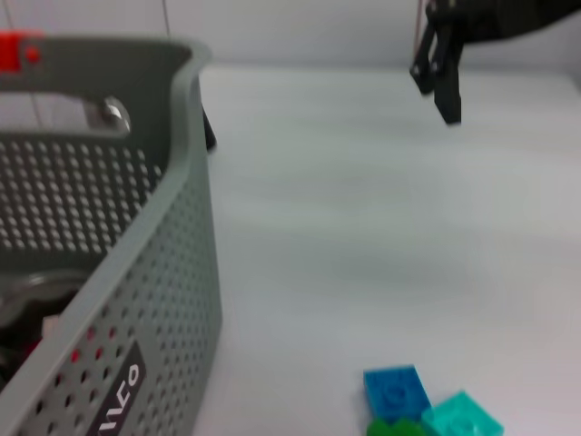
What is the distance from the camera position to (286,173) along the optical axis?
56.5 cm

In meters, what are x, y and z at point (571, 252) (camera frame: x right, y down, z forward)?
(0.225, 0.023, 0.437)

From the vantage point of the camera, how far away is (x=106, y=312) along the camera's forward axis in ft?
0.648

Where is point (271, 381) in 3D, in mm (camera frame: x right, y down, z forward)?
(-8, 98, 342)

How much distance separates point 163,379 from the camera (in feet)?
0.835

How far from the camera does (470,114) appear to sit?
2.189 feet

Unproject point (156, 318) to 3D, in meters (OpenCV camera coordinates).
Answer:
(-0.056, 0.042, 0.243)

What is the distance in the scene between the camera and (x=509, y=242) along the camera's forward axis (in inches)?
17.75

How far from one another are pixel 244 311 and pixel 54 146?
17.0 cm

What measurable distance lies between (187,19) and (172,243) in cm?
70.6

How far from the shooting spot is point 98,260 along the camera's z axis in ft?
1.343

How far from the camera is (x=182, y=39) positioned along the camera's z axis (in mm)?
306

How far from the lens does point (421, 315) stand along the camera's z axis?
1.261 feet

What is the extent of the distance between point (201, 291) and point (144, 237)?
0.107 metres

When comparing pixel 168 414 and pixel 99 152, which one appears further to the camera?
pixel 99 152

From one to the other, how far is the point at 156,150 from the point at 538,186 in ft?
1.188

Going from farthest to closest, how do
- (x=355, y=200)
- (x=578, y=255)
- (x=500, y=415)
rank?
(x=355, y=200) > (x=578, y=255) > (x=500, y=415)

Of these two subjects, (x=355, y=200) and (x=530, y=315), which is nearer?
(x=530, y=315)

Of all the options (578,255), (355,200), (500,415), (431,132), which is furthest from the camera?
(431,132)

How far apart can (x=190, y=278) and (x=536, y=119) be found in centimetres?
52.1

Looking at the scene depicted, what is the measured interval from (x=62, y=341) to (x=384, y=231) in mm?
341

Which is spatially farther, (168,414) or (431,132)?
(431,132)

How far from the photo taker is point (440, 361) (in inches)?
13.79
